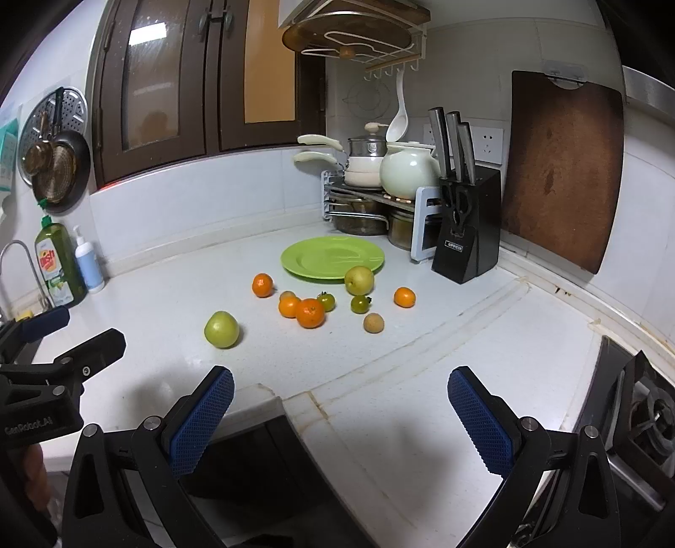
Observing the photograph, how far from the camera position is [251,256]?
1.990 ft

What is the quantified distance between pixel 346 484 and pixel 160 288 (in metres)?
0.534

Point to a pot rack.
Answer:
(371,202)

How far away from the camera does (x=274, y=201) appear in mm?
747

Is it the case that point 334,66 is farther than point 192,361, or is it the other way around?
point 334,66

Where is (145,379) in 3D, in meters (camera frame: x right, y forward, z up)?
(-0.272, 0.268, -0.124)

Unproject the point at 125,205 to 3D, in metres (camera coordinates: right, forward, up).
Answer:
(-0.591, 0.499, 0.231)

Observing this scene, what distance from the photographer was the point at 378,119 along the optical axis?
664mm

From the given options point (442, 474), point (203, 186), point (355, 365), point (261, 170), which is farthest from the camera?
point (261, 170)

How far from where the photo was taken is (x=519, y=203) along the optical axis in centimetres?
45.2

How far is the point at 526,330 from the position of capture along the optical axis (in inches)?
13.99

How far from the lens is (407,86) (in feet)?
1.951

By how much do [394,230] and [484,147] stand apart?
32.6 cm

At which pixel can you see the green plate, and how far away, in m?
[321,257], 0.586 m

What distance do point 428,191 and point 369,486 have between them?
19.66 inches

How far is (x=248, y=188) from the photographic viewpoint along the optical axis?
0.685 meters

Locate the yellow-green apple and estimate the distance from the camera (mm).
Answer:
(360, 280), 429 mm

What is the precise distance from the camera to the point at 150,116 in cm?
47.1

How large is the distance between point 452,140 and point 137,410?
2.005 ft

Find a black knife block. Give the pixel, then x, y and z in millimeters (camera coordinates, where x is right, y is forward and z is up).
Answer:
(466,243), at (240, 453, 90)

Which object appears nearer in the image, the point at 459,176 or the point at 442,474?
the point at 442,474

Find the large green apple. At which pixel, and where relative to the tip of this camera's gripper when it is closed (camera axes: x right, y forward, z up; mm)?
(222,329), offset (-161, 189, -16)
